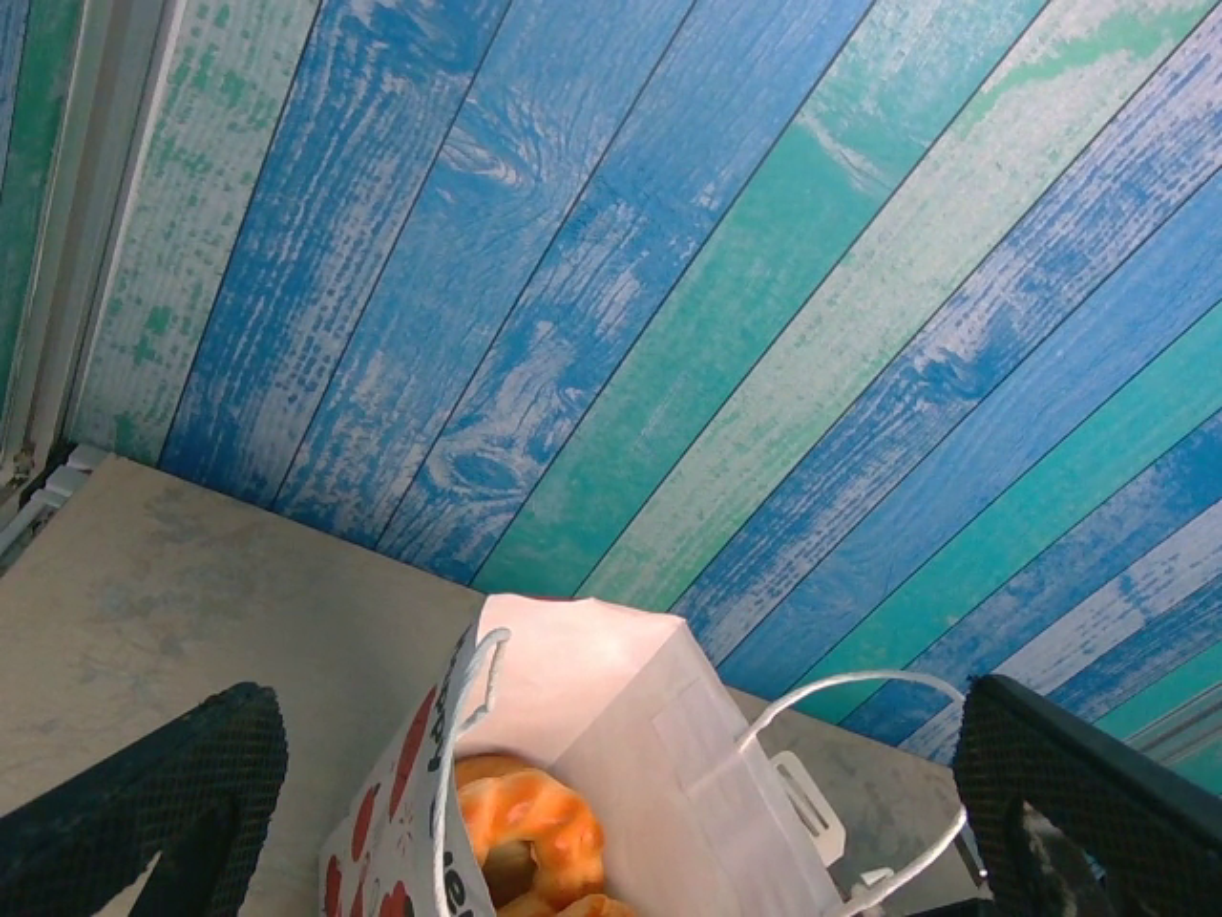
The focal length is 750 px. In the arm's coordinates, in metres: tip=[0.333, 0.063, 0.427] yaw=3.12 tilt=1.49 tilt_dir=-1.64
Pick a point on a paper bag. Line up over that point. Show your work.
Paper bag: at (604, 696)
Going straight down, the gripper lands: below the image
Offset right in the image ≈ 0.121 m
Offset up in the image ≈ 0.216 m
Image right, in the arm's axes = (cos(yaw), sin(yaw)) = (cos(3.12), sin(3.12)) = (-1.000, 0.022)
Image up, in the arm's axes = (-sin(yaw), cos(yaw)) = (-0.022, -1.000)
Move = offset right · image right + offset up · image up = 0.121 · (-1.000, 0.022) + 0.216 · (-0.022, -1.000) = (-0.126, -0.213) m
Goal = tip + move = (0.333, 0.063) + (-0.126, -0.213) = (0.207, -0.150) m
Length of the move = √((-0.126)² + (-0.213)²) = 0.247 m
Lined up already (within 0.02 m)? 0.247 ≥ 0.02, so no
